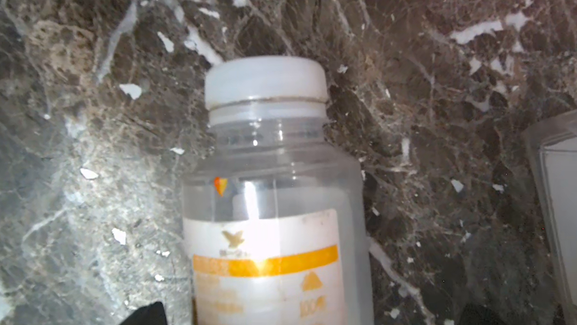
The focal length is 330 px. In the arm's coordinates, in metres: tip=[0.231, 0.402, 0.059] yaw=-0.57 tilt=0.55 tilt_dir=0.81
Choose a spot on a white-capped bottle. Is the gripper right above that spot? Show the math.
White-capped bottle: at (276, 242)
Going straight down, the gripper lands at: (305, 324)
Gap right in the picture ≈ -0.009 m
Gap up in the picture ≈ 0.025 m
Picture right, in the arm's axes = (cos(yaw), sin(yaw)) = (cos(-0.57), sin(-0.57)) = (0.842, -0.540)
Picture up, in the arm's axes = (-sin(yaw), cos(yaw)) = (0.540, 0.842)
Move = gap right * picture right + gap up * picture up = -0.009 * (0.842, -0.540) + 0.025 * (0.540, 0.842) = (0.006, 0.026) m
Goal = tip + move = (0.231, 0.402) + (0.006, 0.026) = (0.237, 0.428) m
Length of the move = sqrt(0.006^2 + 0.026^2) = 0.027 m
Lined up (within 0.02 m)? 0.027 >= 0.02, so no
